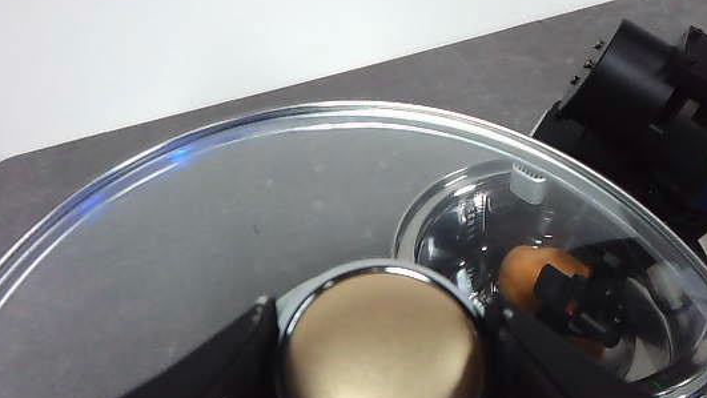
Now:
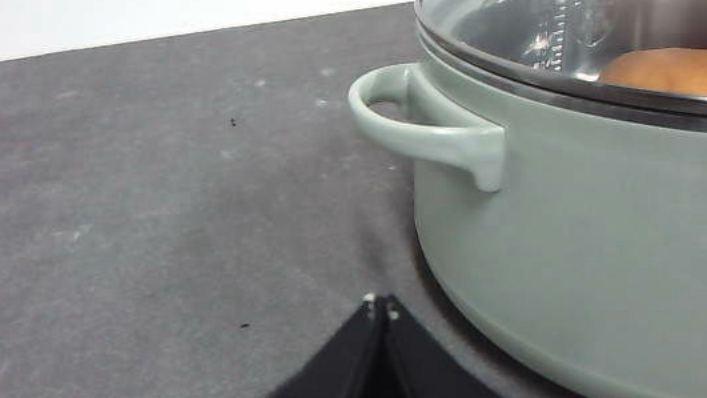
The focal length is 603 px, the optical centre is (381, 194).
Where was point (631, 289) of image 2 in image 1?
out of view
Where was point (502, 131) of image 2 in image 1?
hidden
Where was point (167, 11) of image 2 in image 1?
[180, 101]
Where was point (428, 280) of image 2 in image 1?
hidden
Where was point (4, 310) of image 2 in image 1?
out of view
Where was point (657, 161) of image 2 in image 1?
out of view
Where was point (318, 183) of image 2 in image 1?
hidden
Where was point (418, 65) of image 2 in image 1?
hidden
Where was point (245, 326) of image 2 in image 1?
out of view
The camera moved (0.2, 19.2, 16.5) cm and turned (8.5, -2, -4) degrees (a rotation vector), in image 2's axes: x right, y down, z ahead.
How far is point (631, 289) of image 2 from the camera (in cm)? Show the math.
Match in image 1: out of view, so can't triangulate
Depth by eye ≈ 19.6 cm
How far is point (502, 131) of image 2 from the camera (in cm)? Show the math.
Match in image 1: hidden, so can't triangulate
Depth by eye ≈ 20.1 cm
